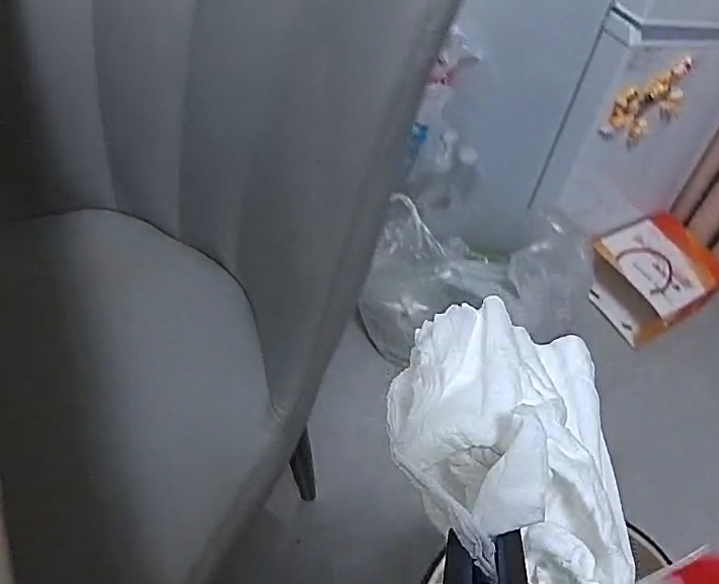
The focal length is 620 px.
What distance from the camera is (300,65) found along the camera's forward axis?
37.6cm

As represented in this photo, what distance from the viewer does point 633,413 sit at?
3.284 ft

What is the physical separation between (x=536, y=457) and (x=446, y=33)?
24.3 cm

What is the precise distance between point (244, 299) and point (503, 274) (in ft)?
1.568

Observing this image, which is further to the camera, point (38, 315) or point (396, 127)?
point (38, 315)

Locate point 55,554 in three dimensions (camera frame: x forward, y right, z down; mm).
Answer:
(372, -222, 170)

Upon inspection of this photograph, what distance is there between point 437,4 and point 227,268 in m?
0.329

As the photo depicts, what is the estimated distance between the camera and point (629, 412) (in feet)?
3.294

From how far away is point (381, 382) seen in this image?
1.002 m

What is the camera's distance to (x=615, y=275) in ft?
3.587

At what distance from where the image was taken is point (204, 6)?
439 mm

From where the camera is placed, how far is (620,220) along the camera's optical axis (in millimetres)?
1138

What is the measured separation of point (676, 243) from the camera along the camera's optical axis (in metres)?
1.154

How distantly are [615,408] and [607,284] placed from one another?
0.251 metres

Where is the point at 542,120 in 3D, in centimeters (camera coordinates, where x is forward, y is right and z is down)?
(93.0, 27.6, -27.7)

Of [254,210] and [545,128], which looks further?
[545,128]

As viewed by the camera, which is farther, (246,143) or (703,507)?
(703,507)

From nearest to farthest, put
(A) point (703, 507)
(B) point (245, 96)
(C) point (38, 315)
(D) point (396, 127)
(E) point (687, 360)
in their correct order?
(D) point (396, 127) → (B) point (245, 96) → (C) point (38, 315) → (A) point (703, 507) → (E) point (687, 360)

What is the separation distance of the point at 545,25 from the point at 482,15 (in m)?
0.141

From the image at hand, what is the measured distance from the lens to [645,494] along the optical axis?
90.4cm

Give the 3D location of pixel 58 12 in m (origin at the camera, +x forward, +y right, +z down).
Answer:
(0.463, -0.272, -0.250)

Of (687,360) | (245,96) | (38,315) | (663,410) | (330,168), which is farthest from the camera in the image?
(687,360)

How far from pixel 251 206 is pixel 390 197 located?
0.157m
